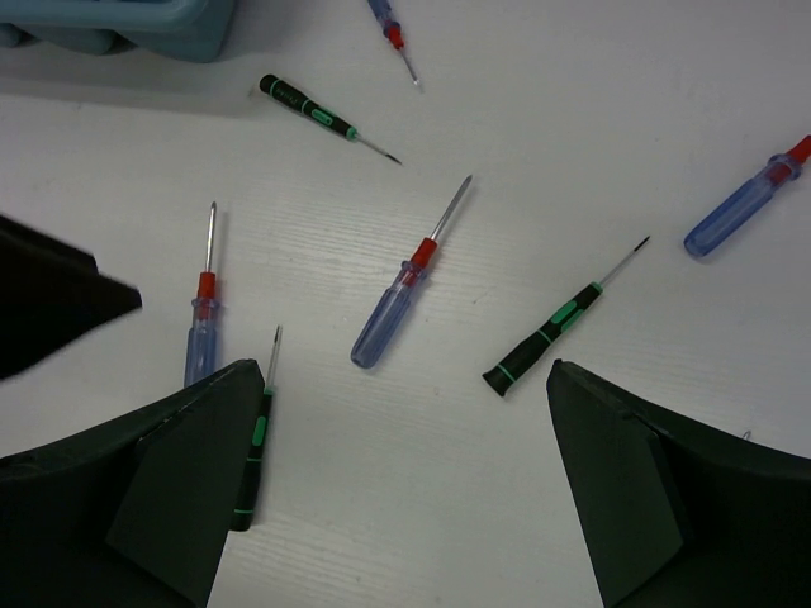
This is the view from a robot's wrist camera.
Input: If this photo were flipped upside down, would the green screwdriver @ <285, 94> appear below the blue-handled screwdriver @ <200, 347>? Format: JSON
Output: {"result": "yes"}
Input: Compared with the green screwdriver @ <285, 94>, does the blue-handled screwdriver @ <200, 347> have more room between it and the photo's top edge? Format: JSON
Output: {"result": "yes"}
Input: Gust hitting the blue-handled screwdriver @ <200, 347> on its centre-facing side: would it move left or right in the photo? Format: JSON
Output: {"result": "left"}
